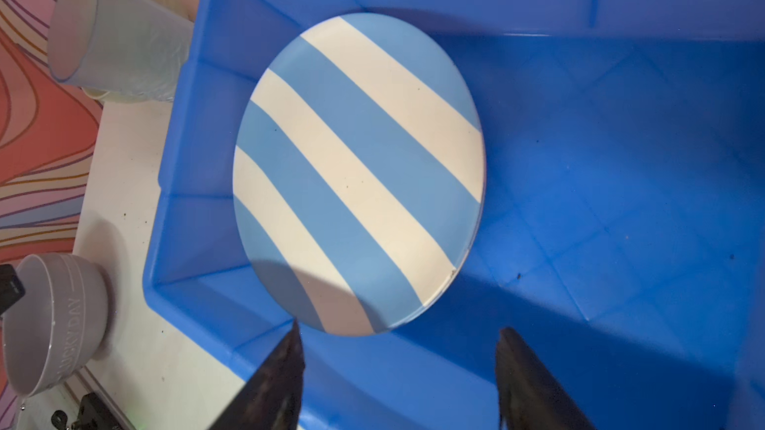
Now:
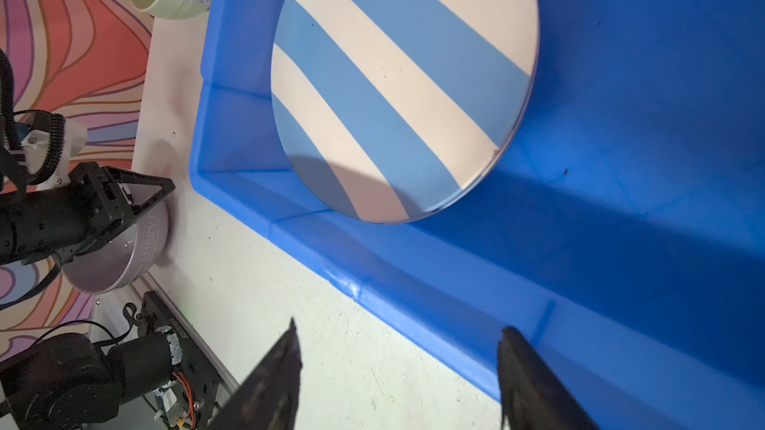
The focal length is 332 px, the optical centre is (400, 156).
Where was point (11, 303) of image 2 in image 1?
out of view
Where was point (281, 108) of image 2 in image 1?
[244, 209]
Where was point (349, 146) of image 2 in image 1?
[313, 252]
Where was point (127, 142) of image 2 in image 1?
[65, 220]
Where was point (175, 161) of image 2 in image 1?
[120, 245]
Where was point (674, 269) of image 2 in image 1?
[618, 373]
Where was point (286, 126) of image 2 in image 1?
[248, 228]
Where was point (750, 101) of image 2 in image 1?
[663, 220]
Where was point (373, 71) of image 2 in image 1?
[336, 180]
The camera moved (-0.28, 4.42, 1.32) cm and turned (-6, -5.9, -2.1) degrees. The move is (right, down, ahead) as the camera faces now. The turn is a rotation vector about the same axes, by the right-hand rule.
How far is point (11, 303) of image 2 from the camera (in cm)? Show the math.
Match in image 1: out of view, so can't triangulate
Depth ≈ 52.5 cm
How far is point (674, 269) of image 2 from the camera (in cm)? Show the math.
Match in image 1: (618, 373)
Lens distortion: small, but non-square pixels can throw off triangulation
Depth ≈ 16.8 cm
